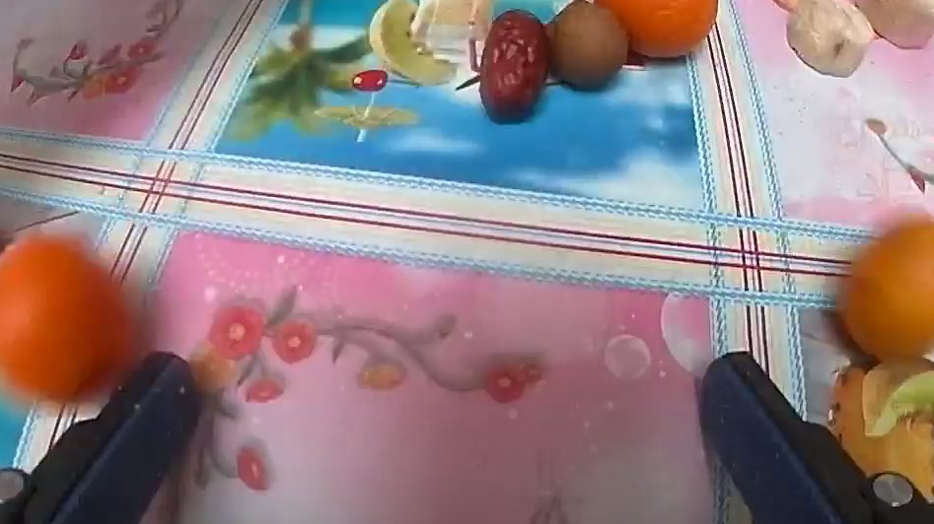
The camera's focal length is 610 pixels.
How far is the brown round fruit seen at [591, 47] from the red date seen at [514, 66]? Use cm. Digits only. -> 2.1
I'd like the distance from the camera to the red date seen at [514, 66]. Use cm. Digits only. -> 14.3
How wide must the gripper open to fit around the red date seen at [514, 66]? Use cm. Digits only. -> 1.7
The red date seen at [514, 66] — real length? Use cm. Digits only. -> 2.9
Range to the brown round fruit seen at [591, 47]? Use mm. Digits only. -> 145
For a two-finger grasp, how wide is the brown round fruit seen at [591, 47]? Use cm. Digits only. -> 2.1
